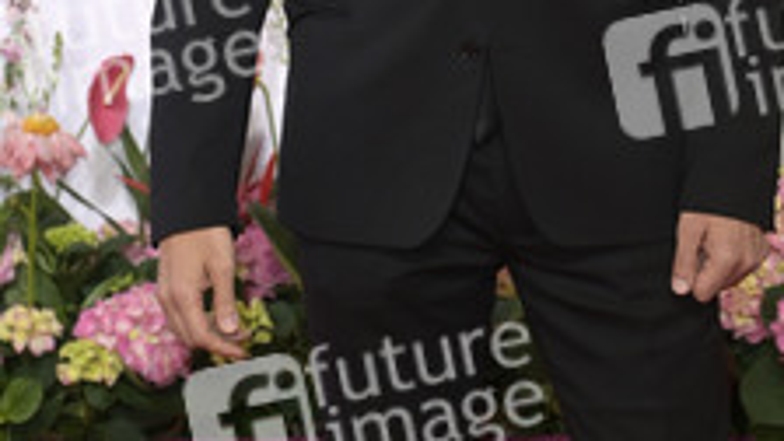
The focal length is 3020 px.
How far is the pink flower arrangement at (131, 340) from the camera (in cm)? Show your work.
Edge pixels: (115, 293), (163, 386)
Physical size ≈ 11.1 cm
Apparent size = √((163 − 115)² + (386 − 293)²) = 105 px
Distance from the camera = focal length × physical size / apparent size = 3020 × 11.1 / 105 = 319.3 cm
